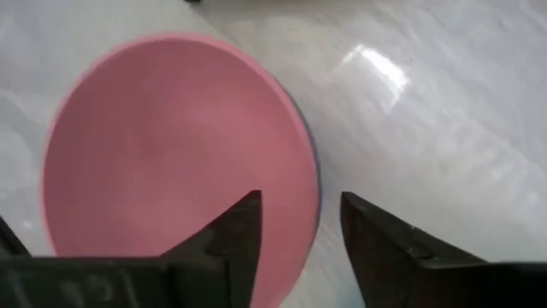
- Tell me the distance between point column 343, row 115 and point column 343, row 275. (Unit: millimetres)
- Roughly 112 mm.
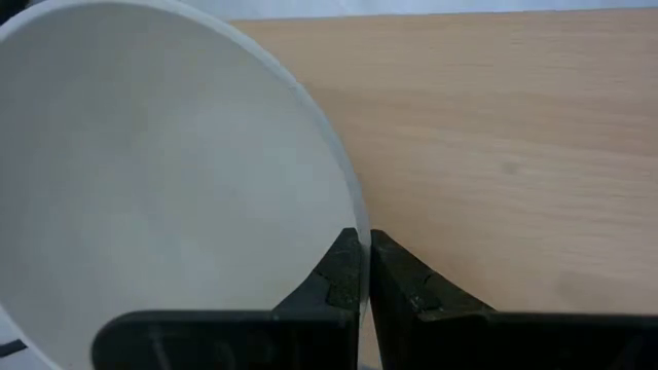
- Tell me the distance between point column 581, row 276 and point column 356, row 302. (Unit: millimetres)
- Roughly 148 mm.
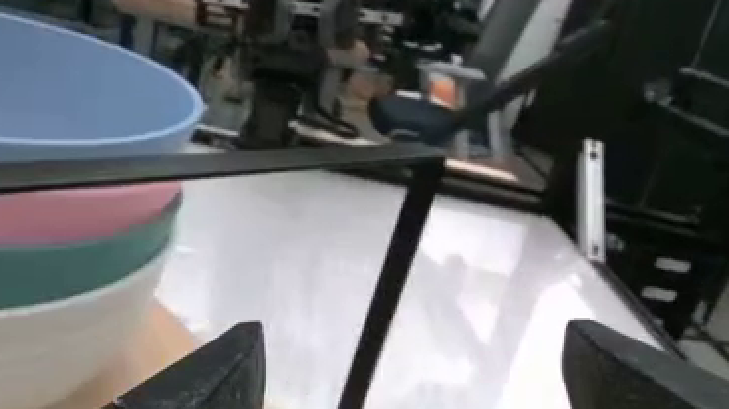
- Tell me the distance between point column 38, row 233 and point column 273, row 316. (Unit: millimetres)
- Roughly 280 mm.
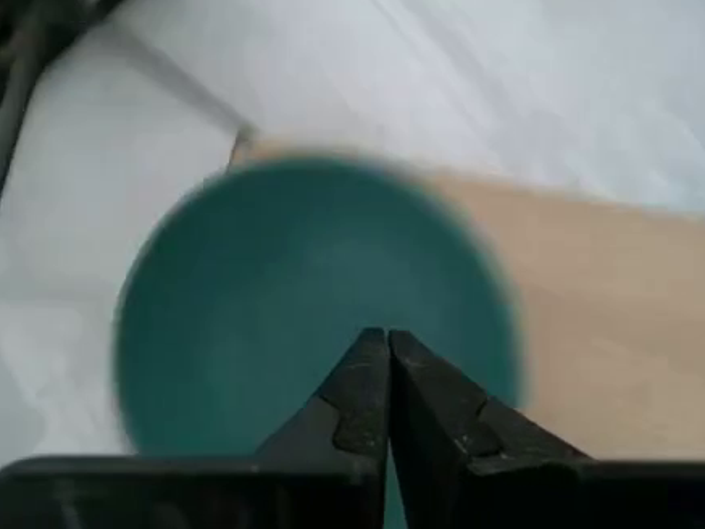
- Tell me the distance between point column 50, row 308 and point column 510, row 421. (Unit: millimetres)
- Roughly 412 mm.
